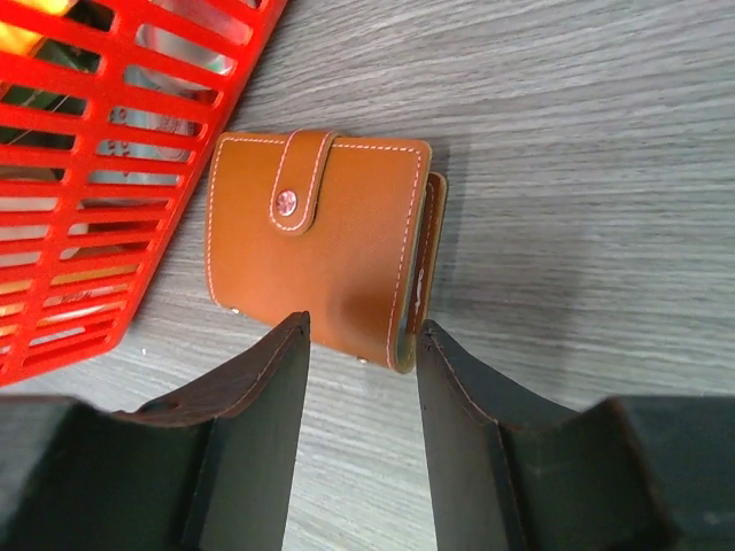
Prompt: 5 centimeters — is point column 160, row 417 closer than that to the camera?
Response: no

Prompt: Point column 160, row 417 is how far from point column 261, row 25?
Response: 162 millimeters

